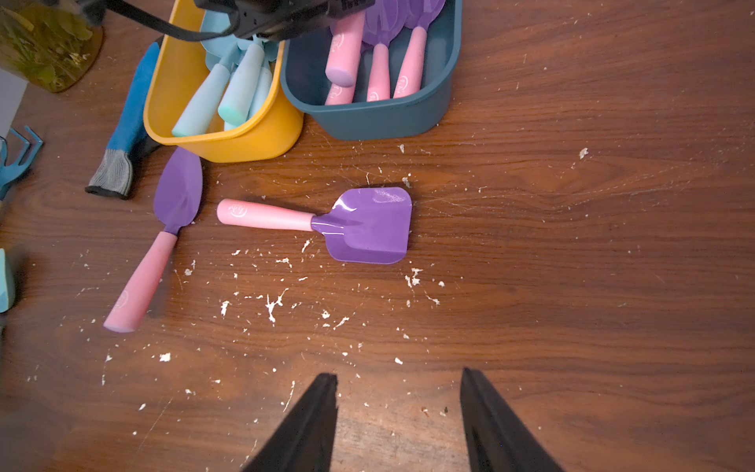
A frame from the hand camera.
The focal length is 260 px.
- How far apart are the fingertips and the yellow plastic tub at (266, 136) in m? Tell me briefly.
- roughly 0.261 m
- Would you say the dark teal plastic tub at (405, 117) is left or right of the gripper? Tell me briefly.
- Right, no doubt.
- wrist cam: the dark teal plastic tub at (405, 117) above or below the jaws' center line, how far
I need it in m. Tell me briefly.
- Moving 0.072 m up aligns it.
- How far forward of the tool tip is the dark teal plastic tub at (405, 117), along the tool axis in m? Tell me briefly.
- 0.196 m or so.
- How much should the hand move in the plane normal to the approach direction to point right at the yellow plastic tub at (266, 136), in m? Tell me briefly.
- Go 0.129 m left and 0.053 m up.
